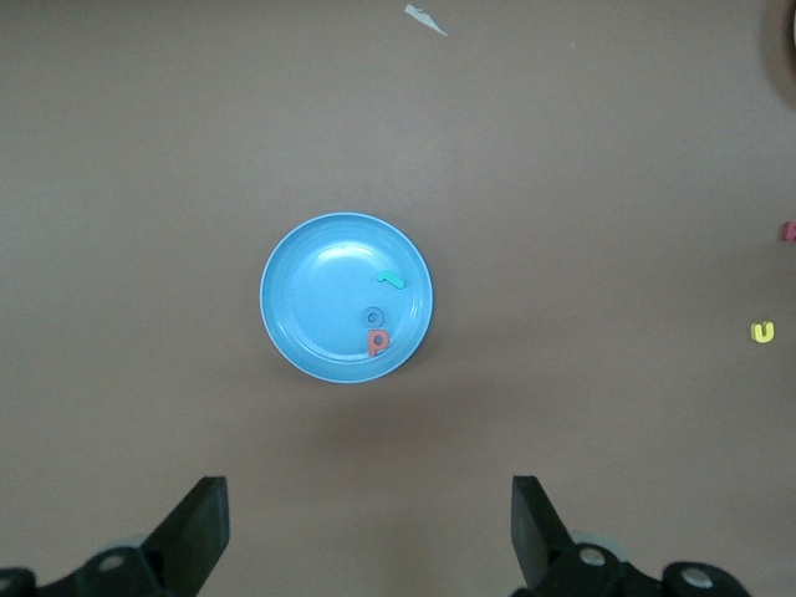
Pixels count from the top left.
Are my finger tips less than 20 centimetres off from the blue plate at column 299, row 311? nope
